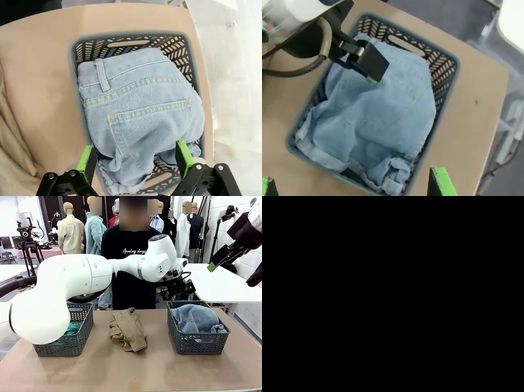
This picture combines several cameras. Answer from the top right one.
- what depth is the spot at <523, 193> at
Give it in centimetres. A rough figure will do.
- Around 160 centimetres
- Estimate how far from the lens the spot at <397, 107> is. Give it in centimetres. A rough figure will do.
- Around 42 centimetres
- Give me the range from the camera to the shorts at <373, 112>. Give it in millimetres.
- Around 421 millimetres
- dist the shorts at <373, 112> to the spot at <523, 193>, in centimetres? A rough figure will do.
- Around 163 centimetres
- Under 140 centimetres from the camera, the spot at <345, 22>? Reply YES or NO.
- YES
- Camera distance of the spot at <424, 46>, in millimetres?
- Around 523 millimetres
